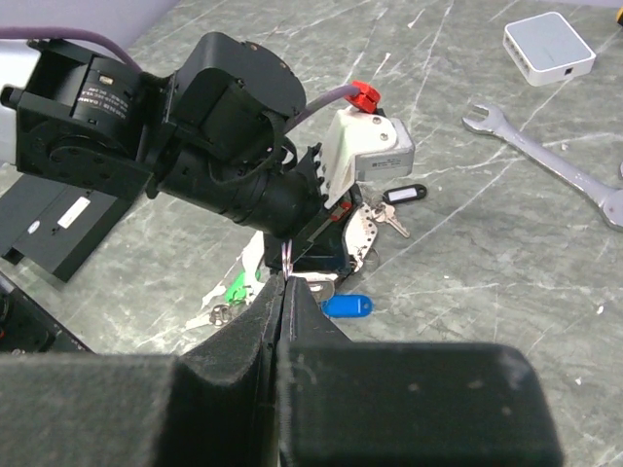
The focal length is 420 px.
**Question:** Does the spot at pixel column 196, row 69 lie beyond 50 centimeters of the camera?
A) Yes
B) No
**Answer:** B

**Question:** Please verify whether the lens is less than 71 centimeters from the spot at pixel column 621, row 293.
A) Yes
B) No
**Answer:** A

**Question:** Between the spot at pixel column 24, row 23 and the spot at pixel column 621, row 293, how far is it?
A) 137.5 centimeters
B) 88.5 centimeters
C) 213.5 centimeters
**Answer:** B

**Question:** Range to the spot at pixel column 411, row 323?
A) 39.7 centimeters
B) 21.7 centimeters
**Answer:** A

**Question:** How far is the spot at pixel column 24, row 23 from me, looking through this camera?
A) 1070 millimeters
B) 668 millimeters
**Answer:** B

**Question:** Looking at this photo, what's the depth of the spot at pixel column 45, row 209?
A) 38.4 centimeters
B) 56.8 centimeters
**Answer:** B

